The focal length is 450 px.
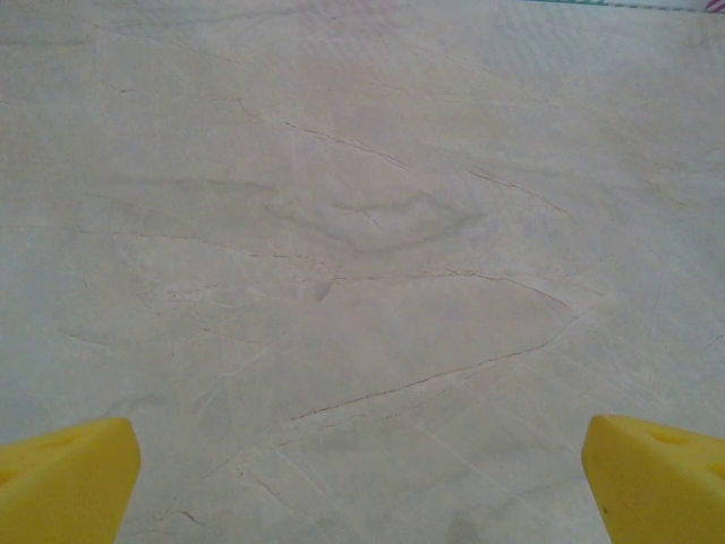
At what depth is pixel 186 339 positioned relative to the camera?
6.44 inches

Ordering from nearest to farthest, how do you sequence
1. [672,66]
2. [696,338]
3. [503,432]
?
1. [503,432]
2. [696,338]
3. [672,66]

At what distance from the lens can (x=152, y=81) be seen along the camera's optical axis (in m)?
0.260

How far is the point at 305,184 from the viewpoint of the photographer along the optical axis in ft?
0.705

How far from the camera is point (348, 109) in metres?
0.252

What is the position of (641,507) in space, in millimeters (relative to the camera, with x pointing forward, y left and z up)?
(76, -49, -40)

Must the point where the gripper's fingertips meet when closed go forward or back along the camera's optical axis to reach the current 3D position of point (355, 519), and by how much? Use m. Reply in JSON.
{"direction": "forward", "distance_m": 0.039}

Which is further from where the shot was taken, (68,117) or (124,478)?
(68,117)

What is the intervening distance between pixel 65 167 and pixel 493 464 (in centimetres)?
22.8

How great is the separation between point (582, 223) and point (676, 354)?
69mm

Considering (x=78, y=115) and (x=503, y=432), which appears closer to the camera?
(x=503, y=432)

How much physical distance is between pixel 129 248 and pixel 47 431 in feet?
0.249

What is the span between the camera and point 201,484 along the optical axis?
0.135 meters

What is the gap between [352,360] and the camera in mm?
162

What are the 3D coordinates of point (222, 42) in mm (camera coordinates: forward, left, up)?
(289, 87, 151)

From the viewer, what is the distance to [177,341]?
163 millimetres

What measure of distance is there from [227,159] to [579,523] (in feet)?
0.683

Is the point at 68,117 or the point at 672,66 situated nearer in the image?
the point at 68,117

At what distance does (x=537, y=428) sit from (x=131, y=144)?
22.6 cm

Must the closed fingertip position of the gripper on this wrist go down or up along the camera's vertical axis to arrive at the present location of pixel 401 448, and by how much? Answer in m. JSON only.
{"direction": "down", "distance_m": 0.022}

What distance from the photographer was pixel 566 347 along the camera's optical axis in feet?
0.556

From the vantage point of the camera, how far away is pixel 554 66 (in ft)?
0.958

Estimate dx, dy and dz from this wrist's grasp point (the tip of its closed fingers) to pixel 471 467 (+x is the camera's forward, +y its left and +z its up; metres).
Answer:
(0.049, -0.036, -0.027)

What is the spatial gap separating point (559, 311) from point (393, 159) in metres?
0.109

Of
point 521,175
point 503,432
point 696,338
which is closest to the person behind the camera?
point 503,432

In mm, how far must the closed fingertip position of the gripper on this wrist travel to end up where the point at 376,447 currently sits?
56

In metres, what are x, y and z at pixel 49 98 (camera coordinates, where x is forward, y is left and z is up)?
(0.245, 0.171, 0.098)
